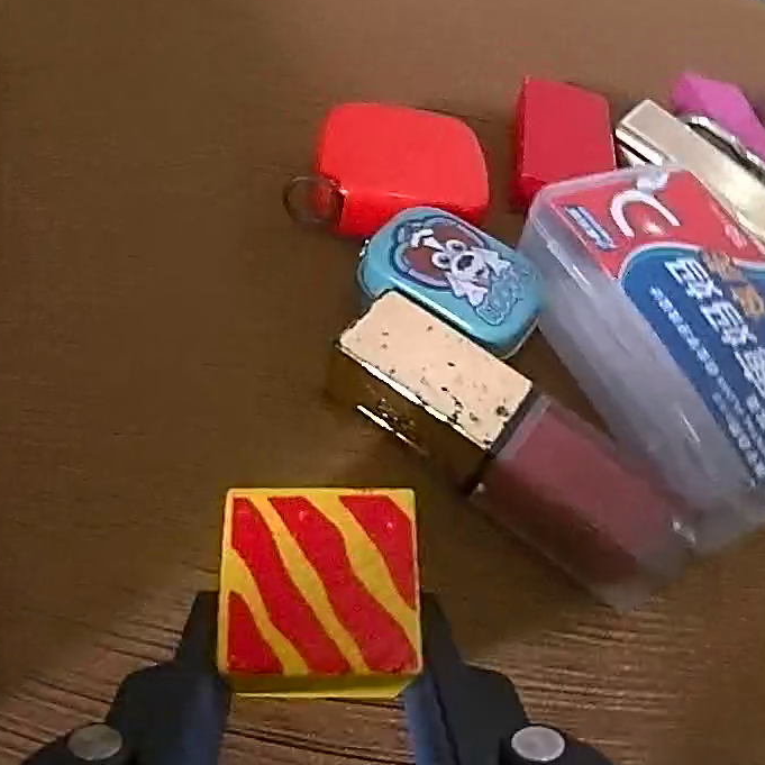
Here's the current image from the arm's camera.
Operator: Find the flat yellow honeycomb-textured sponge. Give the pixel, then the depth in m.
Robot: Not in this picture.
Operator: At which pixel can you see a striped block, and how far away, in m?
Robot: (321, 583), 0.097 metres
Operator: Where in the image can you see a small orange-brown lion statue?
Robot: Not in view.
